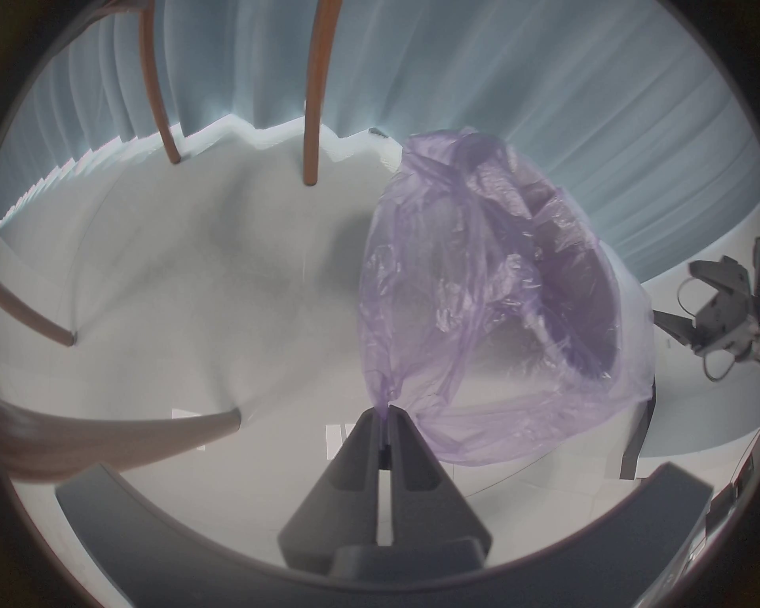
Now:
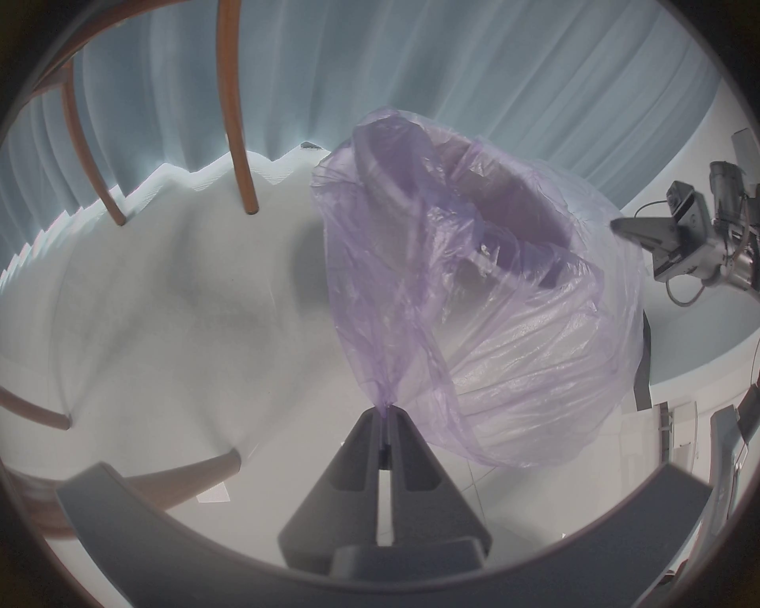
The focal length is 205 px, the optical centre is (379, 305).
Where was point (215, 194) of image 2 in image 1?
[276, 157]
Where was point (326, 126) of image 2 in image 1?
[398, 118]
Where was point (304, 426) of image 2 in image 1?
[309, 404]
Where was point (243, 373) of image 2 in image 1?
[264, 337]
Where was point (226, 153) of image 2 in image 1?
[296, 119]
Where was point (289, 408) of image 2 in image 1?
[300, 383]
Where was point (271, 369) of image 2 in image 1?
[292, 340]
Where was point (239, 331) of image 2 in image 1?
[270, 296]
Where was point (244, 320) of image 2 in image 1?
[277, 287]
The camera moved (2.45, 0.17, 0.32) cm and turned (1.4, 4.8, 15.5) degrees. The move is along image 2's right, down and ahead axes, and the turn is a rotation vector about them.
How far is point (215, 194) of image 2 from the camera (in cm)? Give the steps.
Same point in image 1: (276, 157)
Lens distortion: too large to triangulate
Depth by eye ≈ 34.3 cm
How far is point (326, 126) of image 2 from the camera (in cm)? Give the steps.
Same point in image 1: (398, 118)
Lens distortion: too large to triangulate
Depth by eye ≈ 39.3 cm
